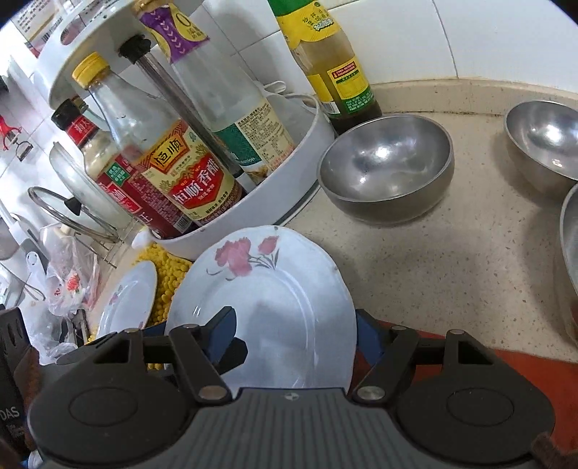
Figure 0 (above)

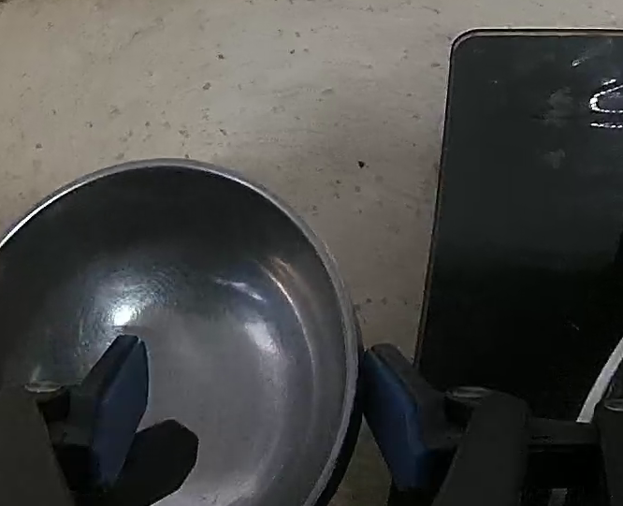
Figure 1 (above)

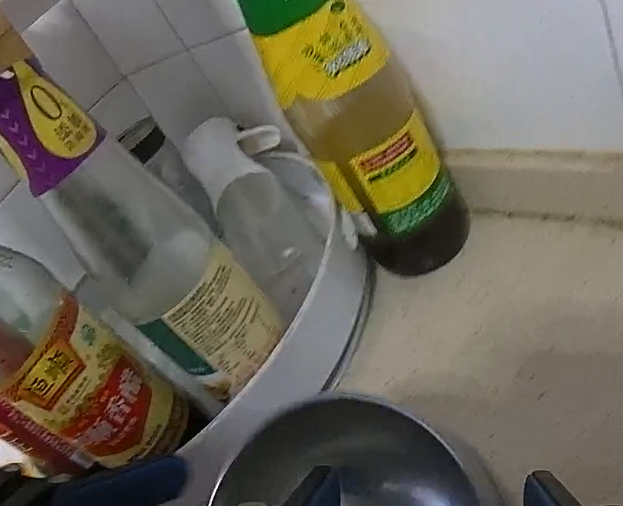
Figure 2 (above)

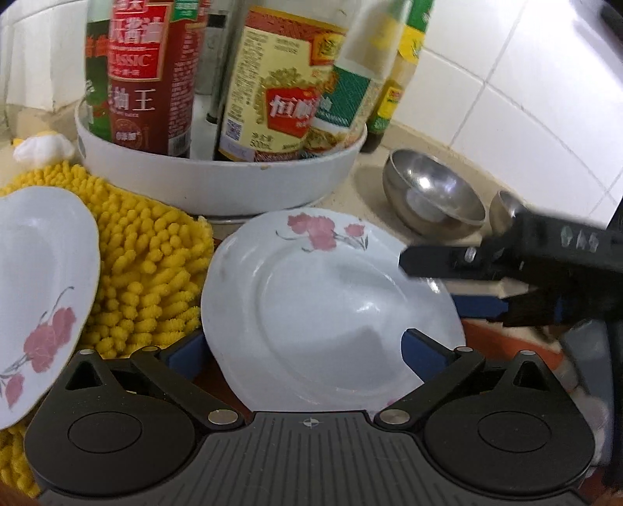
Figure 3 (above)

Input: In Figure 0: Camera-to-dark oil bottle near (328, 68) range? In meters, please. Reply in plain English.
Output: Around 0.240 metres.
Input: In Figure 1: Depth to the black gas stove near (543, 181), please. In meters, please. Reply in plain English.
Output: 0.202 metres, roughly.
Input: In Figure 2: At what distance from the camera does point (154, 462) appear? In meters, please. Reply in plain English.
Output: About 0.192 metres from the camera.
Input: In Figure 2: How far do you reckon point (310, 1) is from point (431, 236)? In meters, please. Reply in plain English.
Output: Approximately 0.158 metres.
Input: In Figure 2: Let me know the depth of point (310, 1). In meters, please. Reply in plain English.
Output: The camera is 0.257 metres from point (310, 1).
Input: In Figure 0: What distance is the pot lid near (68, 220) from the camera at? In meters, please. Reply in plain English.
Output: The depth is 0.362 metres.
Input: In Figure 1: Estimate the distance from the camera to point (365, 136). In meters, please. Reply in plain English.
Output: Estimated at 0.233 metres.
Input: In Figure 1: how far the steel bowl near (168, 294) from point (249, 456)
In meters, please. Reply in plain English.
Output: Roughly 0.044 metres in a straight line.
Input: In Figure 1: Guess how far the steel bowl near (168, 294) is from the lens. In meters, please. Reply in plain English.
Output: The camera is 0.167 metres from the steel bowl near (168, 294).
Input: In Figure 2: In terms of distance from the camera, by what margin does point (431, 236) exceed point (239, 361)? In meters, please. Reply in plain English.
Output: Around 0.061 metres, I think.
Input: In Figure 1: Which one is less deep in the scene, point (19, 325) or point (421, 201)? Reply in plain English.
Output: Point (19, 325), by the look of it.
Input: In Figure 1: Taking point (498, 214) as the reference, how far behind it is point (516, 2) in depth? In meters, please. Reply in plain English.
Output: About 0.036 metres further away.
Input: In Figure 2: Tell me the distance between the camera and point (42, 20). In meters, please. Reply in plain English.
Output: Roughly 0.457 metres from the viewpoint.
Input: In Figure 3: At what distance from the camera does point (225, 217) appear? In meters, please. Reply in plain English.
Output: Close to 0.198 metres.
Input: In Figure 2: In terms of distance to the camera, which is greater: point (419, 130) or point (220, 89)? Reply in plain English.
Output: Looks like point (220, 89).
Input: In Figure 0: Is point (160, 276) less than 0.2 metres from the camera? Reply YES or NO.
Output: NO
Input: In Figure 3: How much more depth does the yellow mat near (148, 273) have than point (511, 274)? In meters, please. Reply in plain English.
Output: Looks like 0.032 metres.
